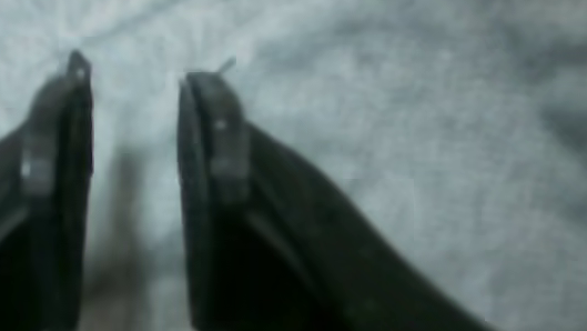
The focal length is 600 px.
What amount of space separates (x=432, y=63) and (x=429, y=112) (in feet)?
0.054

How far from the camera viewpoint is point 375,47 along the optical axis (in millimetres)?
211

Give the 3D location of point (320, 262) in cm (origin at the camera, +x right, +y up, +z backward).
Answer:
(0.3, -1.1, -7.3)

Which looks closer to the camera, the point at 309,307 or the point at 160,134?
the point at 309,307

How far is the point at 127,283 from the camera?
0.179 metres

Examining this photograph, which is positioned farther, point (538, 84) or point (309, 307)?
point (538, 84)

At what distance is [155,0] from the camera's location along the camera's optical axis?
19.1cm

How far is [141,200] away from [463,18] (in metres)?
0.125

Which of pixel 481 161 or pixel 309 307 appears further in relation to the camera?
pixel 481 161

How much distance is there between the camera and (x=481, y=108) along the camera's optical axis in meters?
0.224

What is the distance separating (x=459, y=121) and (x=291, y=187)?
0.148 m

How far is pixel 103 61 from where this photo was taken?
0.602 ft

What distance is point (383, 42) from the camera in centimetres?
21.3

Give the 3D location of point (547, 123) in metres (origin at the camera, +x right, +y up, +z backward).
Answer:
(0.081, 0.014, -0.226)

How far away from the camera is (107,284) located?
0.177 meters

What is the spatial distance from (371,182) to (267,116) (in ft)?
0.132

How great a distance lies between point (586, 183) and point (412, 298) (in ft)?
0.564

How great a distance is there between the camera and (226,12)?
0.198 meters

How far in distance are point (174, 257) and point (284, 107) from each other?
0.195 feet

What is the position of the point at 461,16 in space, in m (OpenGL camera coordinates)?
(0.054, 0.050, -0.222)

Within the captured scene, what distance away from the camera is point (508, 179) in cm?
22.1
